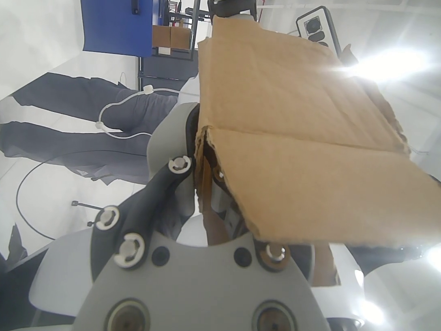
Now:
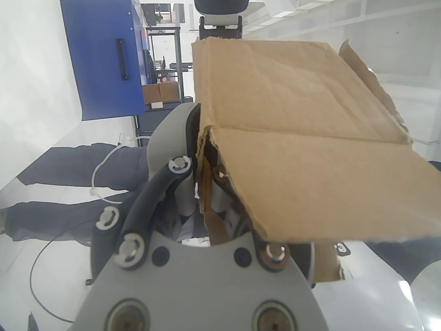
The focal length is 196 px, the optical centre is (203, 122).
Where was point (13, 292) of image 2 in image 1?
[0, 203]
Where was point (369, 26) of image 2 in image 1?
[406, 19]
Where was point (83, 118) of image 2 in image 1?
[85, 48]
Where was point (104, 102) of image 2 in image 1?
[109, 35]
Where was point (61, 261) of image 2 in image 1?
[51, 181]
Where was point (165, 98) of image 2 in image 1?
[174, 45]
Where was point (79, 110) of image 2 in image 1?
[81, 37]
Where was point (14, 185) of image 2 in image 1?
[9, 103]
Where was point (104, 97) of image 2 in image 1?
[110, 29]
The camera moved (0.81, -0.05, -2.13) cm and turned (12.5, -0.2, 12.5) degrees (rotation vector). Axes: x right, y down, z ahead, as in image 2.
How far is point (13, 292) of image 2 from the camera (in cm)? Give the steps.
Match in image 1: (0, 203)
Lens distortion: too large to triangulate
Depth ≈ 61.1 cm
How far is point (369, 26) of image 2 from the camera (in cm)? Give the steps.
Match in image 1: (406, 19)
Lens distortion: too large to triangulate
Depth ≈ 459.1 cm
